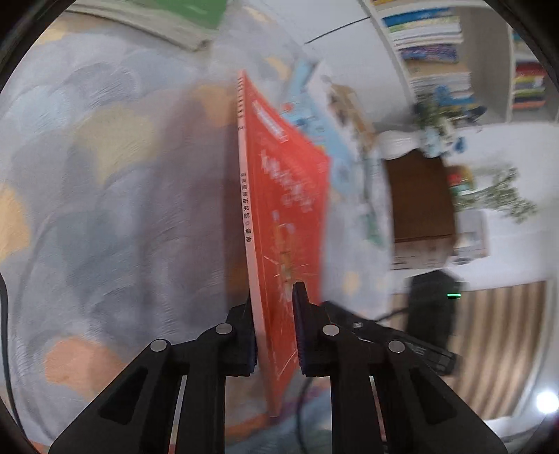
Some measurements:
Query: Distance of the point at <405, 260> from the lens? Round it. Tell me briefly.
Result: It's about 96 cm away.
Query: How far does the point at <380, 387> sit from the point at <369, 313>? Round it. Tell me briefly.
Result: Looks like 37 cm.
Query: How far off is the point at <185, 261> from whoever took this picture? Round it. Tell me briefly.
Result: Estimated at 12 cm.
Query: Can you estimate how far the point at <185, 261> is from the point at <120, 180>? Round it. Tell me briefly.
Result: I get 6 cm.
Query: Give me the range from the camera to the point at <322, 414>. Round it. Tell me briefly.
Result: Maybe 23 cm.
